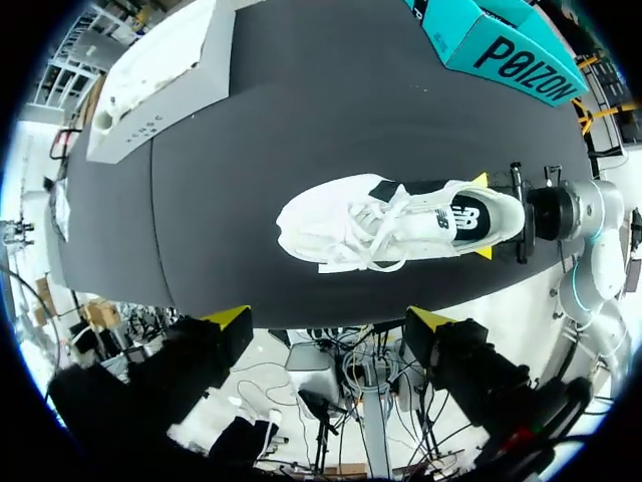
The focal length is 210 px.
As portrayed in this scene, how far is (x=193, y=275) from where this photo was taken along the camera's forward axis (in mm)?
317

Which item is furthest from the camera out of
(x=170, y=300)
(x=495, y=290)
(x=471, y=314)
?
(x=471, y=314)

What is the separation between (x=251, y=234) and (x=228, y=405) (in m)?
2.034

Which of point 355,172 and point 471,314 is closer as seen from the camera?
point 355,172

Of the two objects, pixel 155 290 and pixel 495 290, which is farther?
pixel 155 290

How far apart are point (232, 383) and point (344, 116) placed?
1.840 meters

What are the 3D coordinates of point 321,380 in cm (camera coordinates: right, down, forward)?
(-1.9, 66.3, 81.4)

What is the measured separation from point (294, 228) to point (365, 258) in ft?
0.282

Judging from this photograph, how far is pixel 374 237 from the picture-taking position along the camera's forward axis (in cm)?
19.3

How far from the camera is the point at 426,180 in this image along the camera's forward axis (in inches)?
10.64

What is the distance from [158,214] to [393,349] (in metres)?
1.109

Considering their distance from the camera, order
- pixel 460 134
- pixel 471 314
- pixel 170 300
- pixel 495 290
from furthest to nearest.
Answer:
pixel 471 314 > pixel 170 300 > pixel 495 290 > pixel 460 134

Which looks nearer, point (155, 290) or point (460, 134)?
point (460, 134)

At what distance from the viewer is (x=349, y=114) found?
0.872ft

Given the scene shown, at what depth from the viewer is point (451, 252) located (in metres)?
0.179

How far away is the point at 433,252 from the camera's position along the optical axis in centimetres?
18.3

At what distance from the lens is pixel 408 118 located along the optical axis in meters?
0.260

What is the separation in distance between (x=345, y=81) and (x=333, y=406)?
4.061ft

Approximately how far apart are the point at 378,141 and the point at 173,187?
1.150 feet

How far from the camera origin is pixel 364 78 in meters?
0.256

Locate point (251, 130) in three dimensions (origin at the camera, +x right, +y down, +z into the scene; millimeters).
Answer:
(-112, -161, 277)

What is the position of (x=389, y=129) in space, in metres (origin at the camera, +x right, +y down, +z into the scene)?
(0.091, -0.153, 0.265)

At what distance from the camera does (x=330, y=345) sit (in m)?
0.976
